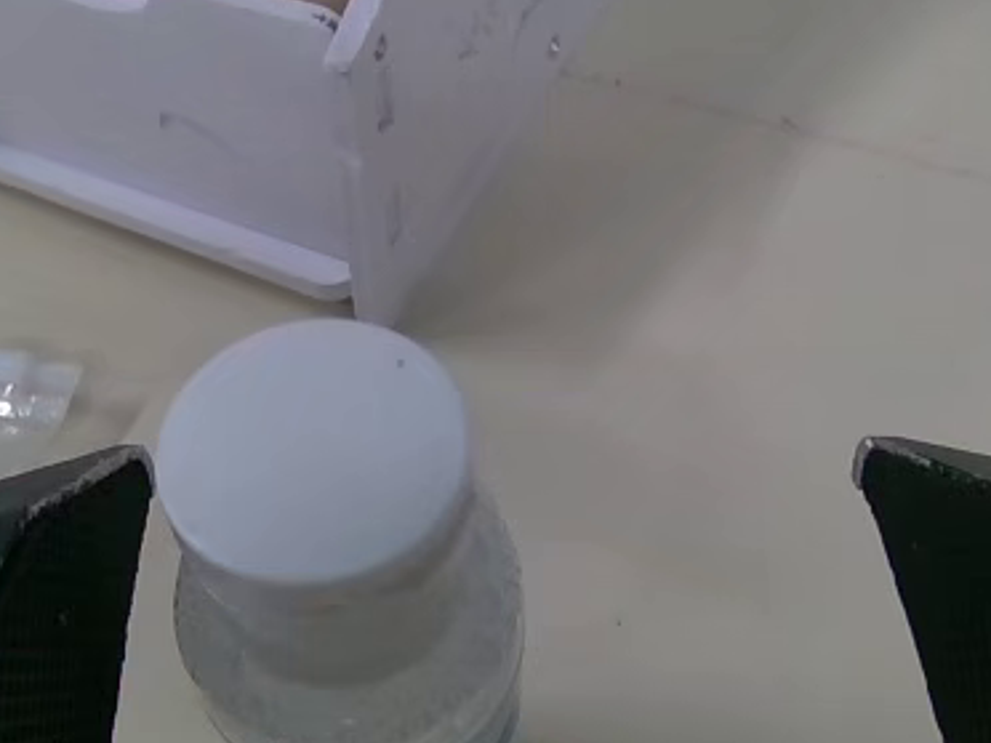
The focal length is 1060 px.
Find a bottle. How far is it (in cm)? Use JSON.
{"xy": [347, 611], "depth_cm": 8.7}
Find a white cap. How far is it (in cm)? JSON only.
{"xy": [313, 456], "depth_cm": 8.8}
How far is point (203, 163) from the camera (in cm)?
21.3
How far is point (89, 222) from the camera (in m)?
0.247
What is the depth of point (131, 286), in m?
0.236
